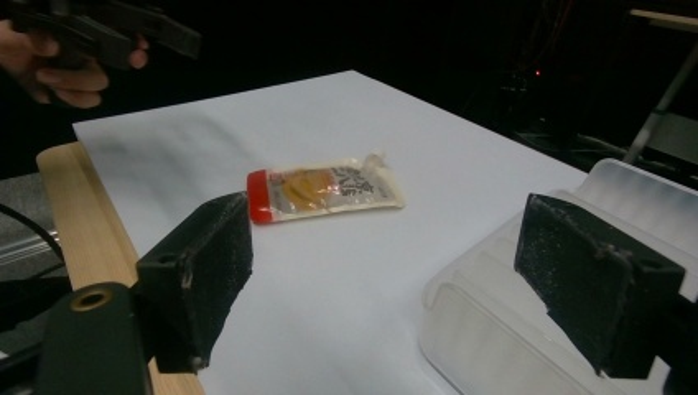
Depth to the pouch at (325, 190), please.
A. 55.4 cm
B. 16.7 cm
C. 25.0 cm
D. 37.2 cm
D. 37.2 cm
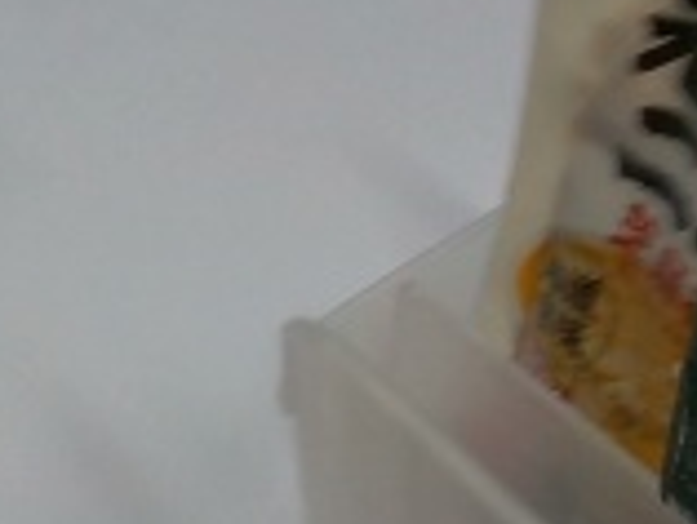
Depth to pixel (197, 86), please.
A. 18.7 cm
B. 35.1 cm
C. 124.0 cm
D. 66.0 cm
B. 35.1 cm
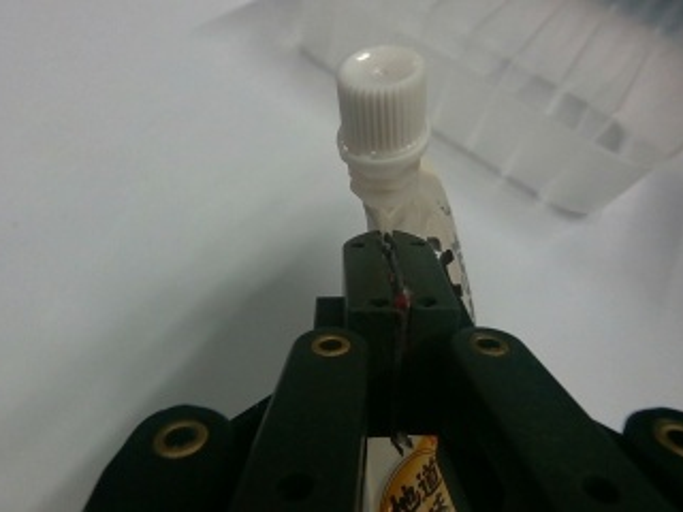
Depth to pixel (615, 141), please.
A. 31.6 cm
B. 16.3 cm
A. 31.6 cm
